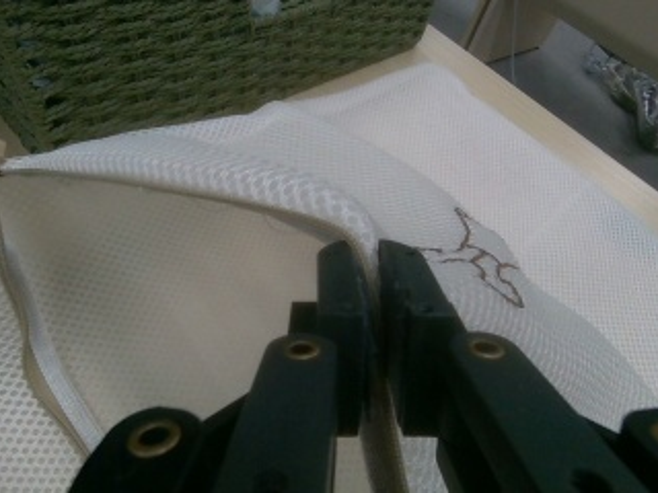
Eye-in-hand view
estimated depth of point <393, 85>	395 mm.
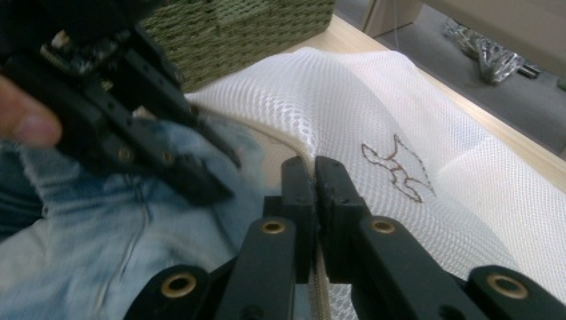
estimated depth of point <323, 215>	82 mm.
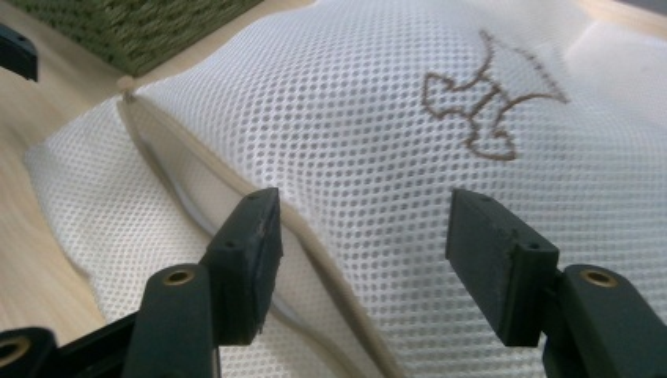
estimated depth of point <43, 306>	200 mm.
